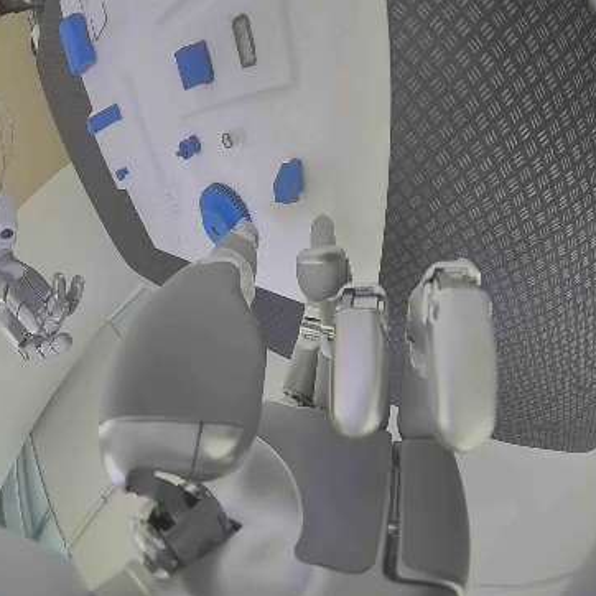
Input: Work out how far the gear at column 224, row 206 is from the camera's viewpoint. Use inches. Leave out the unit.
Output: 6.7
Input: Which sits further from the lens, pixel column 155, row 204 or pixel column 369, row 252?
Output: pixel column 155, row 204
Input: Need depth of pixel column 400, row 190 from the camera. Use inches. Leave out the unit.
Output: 4.7
